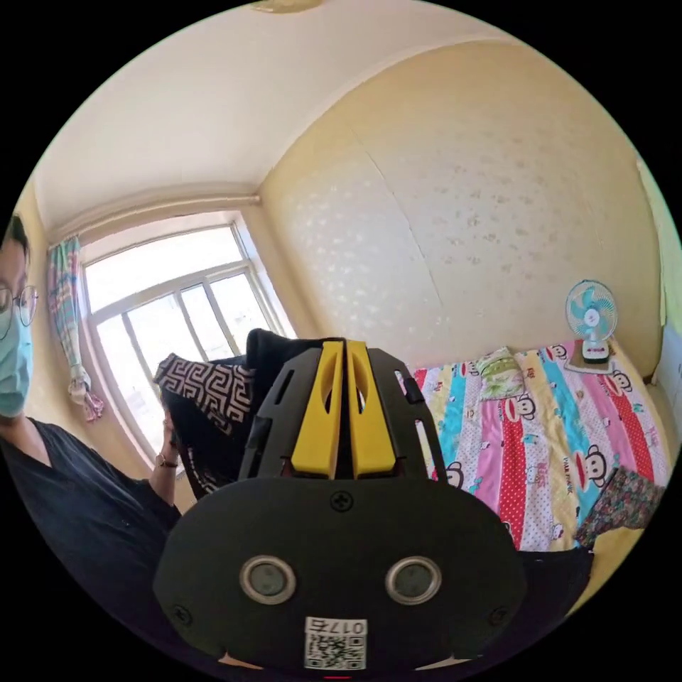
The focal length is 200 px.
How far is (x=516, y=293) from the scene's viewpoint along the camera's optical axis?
1.00m

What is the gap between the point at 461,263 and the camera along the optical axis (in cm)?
116.5

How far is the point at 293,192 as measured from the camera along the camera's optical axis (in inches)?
65.07

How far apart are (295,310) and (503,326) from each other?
2.00 m

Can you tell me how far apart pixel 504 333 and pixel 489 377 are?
0.38 metres

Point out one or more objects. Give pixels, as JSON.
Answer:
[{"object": "bed", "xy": [540, 440]}, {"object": "black long sleeve", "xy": [213, 412]}]

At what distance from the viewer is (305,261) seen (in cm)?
198.5

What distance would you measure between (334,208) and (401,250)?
714 millimetres

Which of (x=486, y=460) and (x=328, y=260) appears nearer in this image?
(x=486, y=460)

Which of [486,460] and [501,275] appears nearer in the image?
[486,460]

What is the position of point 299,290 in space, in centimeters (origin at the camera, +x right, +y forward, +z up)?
(-49.0, 223.1, 65.2)

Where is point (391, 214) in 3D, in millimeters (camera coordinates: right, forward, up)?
(375, 1290, 993)

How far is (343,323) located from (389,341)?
525 mm

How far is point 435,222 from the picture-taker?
1135 millimetres

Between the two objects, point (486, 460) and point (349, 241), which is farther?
point (349, 241)

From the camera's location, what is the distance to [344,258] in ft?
5.60

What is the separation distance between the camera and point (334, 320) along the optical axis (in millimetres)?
2119

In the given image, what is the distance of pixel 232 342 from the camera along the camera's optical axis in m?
1.80
